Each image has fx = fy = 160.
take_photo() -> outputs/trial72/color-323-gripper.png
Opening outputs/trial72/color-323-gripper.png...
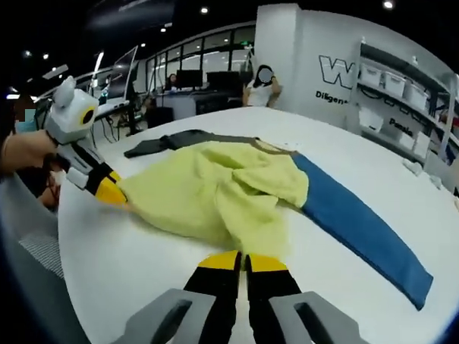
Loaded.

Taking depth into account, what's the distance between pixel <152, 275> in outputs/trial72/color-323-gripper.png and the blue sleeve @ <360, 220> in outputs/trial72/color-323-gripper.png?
The distance is about 1.0 ft.
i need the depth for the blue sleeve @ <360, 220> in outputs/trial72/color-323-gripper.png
That's 0.6 ft.
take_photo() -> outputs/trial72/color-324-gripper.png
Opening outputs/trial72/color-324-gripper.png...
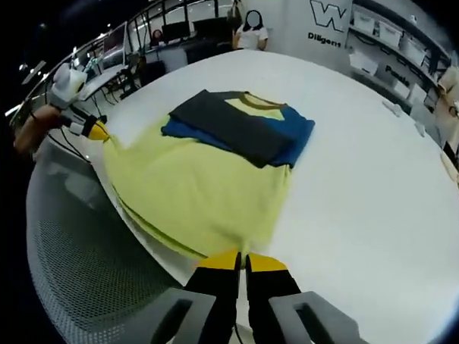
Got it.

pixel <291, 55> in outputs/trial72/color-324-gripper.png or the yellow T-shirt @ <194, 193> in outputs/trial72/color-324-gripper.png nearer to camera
The yellow T-shirt @ <194, 193> in outputs/trial72/color-324-gripper.png is nearer.
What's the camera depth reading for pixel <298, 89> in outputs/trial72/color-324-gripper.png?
Approximately 1.5 ft.
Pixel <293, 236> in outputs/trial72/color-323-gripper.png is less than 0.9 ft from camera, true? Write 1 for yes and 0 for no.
1
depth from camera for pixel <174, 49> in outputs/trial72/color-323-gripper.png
Roughly 12.9 ft from the viewpoint.
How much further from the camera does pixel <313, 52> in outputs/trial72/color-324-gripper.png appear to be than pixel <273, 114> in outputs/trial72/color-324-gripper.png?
Estimated 4.4 ft.
